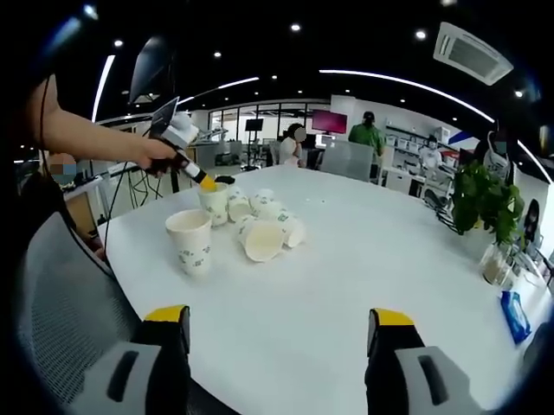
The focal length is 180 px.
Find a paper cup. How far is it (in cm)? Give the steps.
Position in the image: (260, 237)
Opposite edges: (237, 233), (280, 246)
Span in pixels = sqrt((280 - 237)^2 + (246 - 233)^2) = 45 px
Actual span ≈ 7.9 cm
Depth = focal length * actual span / span in pixels = 180 * 7.9 / 45 = 31.6 cm
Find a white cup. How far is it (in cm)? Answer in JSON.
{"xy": [189, 231], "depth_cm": 22.8}
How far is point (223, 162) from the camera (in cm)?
496.4
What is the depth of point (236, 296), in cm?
24.1
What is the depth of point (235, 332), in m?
0.188
